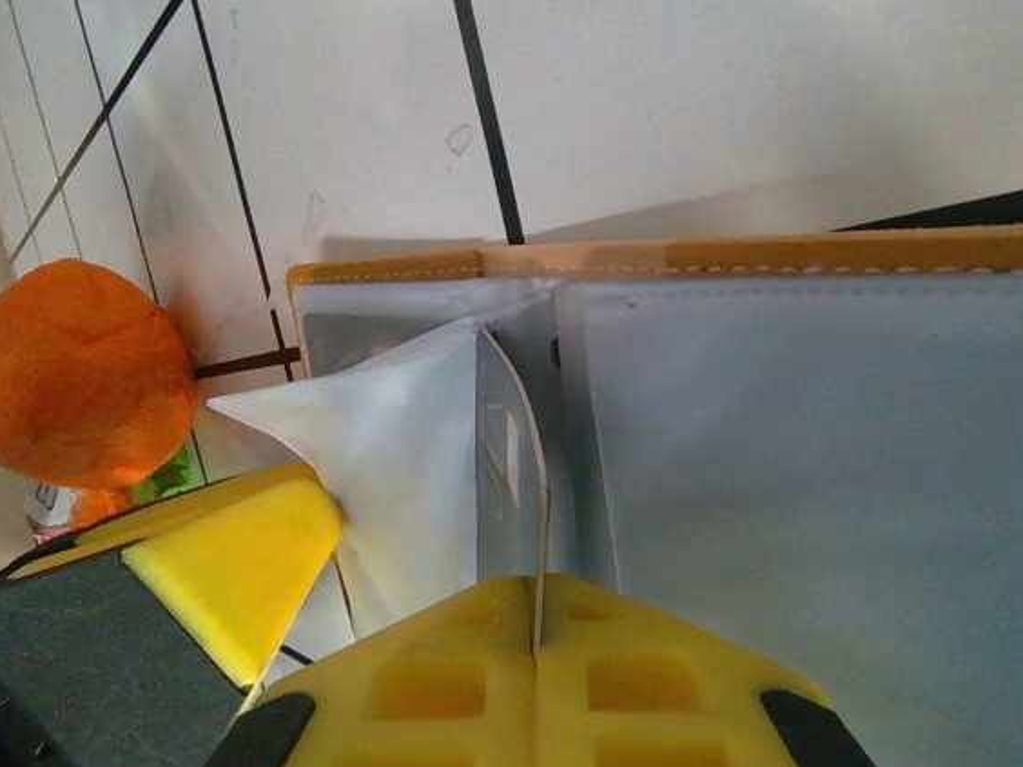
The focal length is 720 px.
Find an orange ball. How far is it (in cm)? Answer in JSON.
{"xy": [84, 398], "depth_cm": 20.6}
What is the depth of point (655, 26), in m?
0.088
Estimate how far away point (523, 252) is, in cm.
11.1
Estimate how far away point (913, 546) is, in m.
0.073
